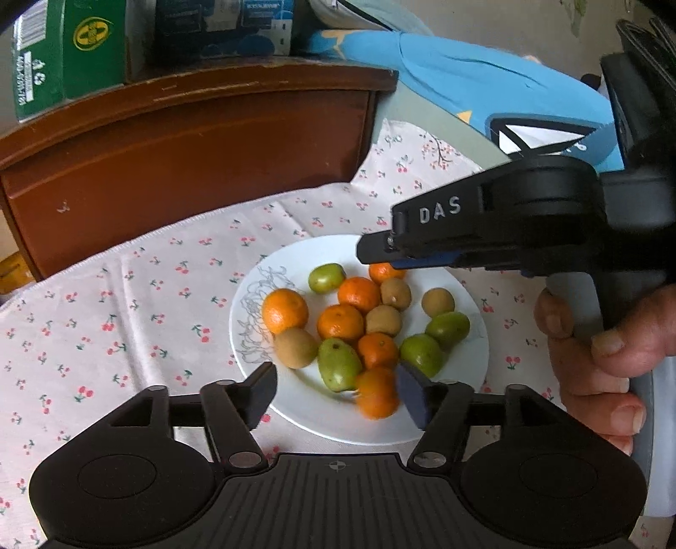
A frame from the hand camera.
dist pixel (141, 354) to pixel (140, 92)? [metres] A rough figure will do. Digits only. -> 0.21
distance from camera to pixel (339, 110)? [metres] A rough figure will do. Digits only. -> 0.33
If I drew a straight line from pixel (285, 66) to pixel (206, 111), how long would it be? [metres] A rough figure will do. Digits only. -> 0.09
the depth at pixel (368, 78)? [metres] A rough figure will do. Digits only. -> 0.30
